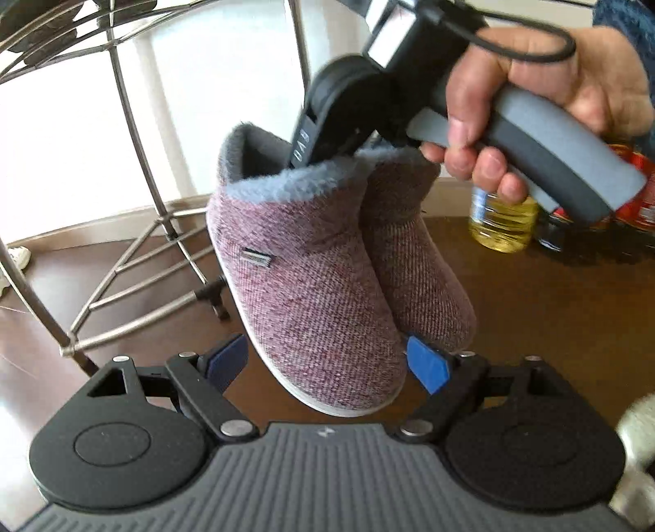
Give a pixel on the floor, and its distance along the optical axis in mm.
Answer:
(553, 311), 341 mm

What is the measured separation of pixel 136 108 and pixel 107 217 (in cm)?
31.4

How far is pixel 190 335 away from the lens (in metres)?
0.41

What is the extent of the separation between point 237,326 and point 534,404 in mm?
398

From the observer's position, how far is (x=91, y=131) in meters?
0.48

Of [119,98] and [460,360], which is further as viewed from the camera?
[119,98]

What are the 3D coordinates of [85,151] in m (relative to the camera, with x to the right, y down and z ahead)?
(-0.566, -0.273, 0.513)

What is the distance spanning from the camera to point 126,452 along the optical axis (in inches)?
1.80

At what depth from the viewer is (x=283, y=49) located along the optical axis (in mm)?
381

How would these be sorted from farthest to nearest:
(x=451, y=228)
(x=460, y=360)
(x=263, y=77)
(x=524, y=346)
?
1. (x=451, y=228)
2. (x=263, y=77)
3. (x=524, y=346)
4. (x=460, y=360)

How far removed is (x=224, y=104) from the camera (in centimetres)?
44.6

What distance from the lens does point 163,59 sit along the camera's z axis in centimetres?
38.8

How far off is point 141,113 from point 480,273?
670 millimetres

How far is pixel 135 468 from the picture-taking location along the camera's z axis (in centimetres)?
4.3

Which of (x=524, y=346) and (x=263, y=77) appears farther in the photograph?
(x=263, y=77)

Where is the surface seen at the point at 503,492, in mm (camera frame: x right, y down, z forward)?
(33, 42, 38)

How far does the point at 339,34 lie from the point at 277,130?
0.628 ft

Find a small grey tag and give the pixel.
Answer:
(257, 259)

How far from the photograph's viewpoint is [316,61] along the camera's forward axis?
0.39 metres
